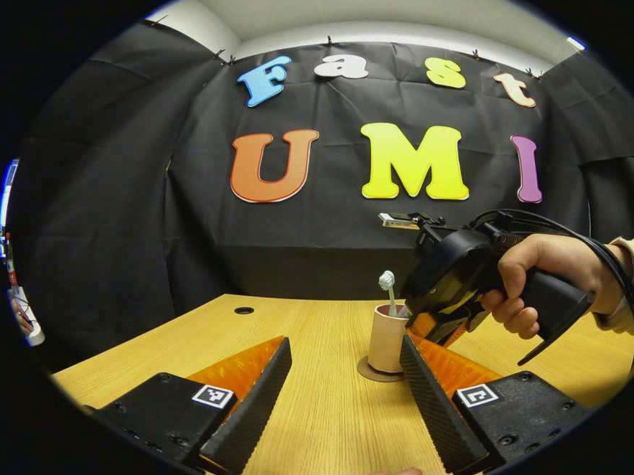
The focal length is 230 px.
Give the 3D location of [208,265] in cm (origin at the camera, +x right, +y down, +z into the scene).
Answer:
(-34.9, 9.8, 67.3)

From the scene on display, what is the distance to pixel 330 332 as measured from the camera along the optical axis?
419 millimetres

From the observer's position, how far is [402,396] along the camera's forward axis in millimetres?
198

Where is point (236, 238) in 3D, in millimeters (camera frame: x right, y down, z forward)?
(-244, 2, 664)

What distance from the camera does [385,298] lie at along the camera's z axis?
0.65 m

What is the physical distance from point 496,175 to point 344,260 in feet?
2.05

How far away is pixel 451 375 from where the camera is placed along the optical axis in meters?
0.08

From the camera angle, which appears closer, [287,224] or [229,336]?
[229,336]

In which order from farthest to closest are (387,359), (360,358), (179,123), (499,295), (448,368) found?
(179,123), (360,358), (387,359), (499,295), (448,368)

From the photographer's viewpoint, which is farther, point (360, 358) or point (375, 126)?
point (375, 126)

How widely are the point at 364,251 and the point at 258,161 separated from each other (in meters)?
0.46

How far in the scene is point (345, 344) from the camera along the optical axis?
14.21 inches

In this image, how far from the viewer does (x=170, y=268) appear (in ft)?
2.02

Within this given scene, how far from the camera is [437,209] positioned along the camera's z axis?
0.62m

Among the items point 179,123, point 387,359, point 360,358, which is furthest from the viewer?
point 179,123

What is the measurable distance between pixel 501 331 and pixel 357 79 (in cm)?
101.5

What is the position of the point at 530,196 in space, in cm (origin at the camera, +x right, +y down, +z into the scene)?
(75.4, -18.0, 54.6)

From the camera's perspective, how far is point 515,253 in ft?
0.42

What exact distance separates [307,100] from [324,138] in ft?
0.69

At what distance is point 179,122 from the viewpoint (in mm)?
623

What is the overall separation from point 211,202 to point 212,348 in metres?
0.50

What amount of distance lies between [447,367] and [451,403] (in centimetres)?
3.6

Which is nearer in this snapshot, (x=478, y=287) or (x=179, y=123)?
(x=478, y=287)
